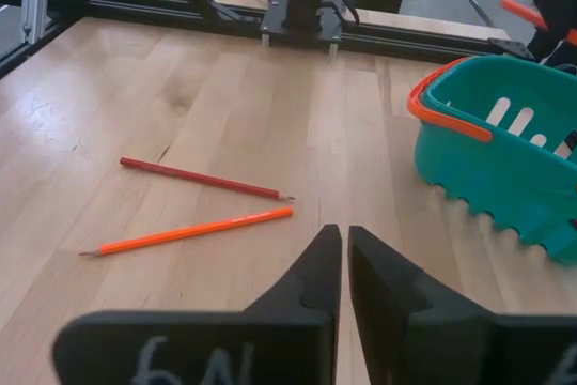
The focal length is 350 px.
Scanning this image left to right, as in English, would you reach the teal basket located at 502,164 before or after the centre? after
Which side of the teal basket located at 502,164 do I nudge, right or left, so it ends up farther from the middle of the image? left
